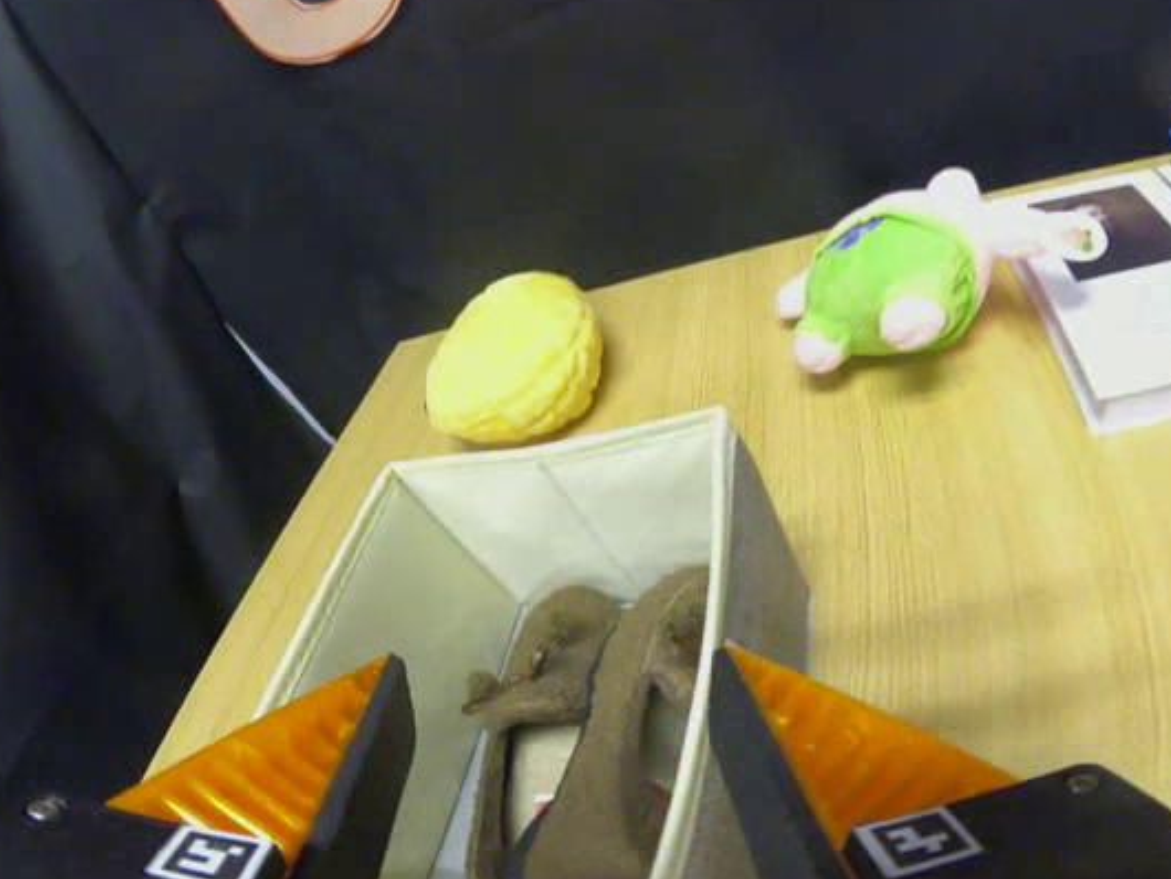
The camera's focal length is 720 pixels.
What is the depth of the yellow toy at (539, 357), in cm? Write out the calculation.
Real size ~ 14.7 cm
Edge pixels: (434, 357), (602, 357)
Size in pixels = 602 - 434 = 168 px
Depth = focal length * real size / size in pixels = 720 * 14.7 / 168 = 63.0 cm
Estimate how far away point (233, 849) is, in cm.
6.7
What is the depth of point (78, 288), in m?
0.835
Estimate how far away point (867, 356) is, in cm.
51.0
